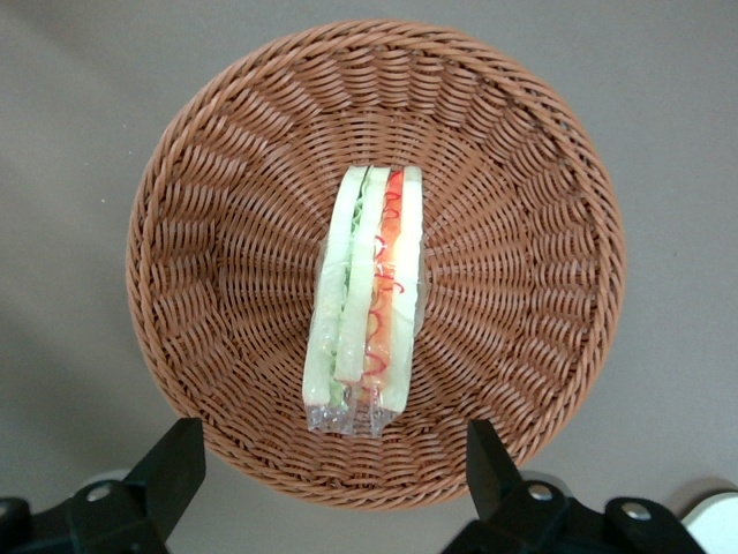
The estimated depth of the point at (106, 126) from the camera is 29.9 cm.
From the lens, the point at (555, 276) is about 28.9 cm away.
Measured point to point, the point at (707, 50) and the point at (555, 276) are 18.0 cm apart.
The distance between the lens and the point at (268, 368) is 31.5 cm.
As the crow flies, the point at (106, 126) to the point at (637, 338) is 40.2 cm.
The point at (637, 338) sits 32.7 cm from the camera.
